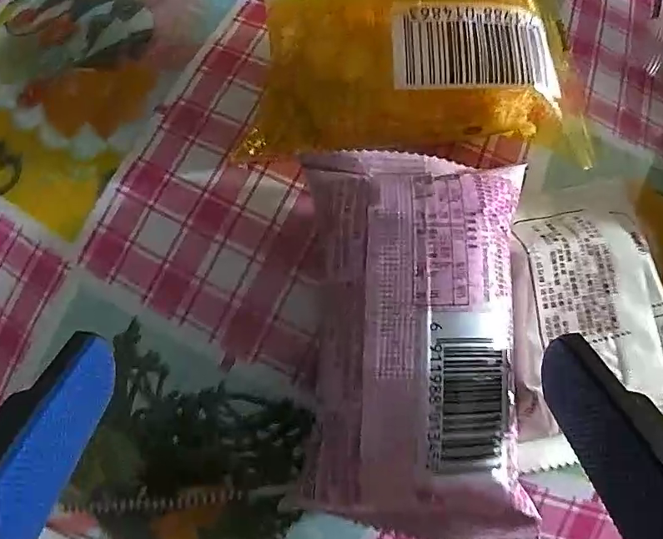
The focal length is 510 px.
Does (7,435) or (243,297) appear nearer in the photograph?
(7,435)

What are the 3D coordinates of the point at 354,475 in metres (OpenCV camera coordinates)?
(0.005, 0.048, 0.113)

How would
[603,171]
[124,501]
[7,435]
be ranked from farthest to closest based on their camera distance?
[603,171] → [124,501] → [7,435]

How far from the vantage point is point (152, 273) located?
155mm

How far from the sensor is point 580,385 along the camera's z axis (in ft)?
0.301

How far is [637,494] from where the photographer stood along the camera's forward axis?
0.227 ft

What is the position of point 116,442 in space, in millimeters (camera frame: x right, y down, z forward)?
(-65, 55, 142)

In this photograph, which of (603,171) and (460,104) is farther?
(603,171)

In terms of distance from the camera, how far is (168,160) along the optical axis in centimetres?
16.4

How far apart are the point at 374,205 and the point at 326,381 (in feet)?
0.145

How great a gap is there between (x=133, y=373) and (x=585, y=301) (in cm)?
13.6

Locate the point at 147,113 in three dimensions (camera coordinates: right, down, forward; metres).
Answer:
(-0.066, -0.055, 0.169)

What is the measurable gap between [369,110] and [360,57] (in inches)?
0.58

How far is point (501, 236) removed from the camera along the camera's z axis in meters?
0.124

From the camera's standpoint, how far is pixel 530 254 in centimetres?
13.8

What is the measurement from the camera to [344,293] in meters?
0.122

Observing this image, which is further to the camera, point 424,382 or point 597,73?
point 597,73

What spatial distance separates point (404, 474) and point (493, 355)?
0.034 meters

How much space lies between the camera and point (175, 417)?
0.145 m

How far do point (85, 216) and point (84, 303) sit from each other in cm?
3.0

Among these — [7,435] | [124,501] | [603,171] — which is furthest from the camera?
[603,171]

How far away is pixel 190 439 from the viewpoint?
14.3cm

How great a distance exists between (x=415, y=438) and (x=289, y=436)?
4.7cm
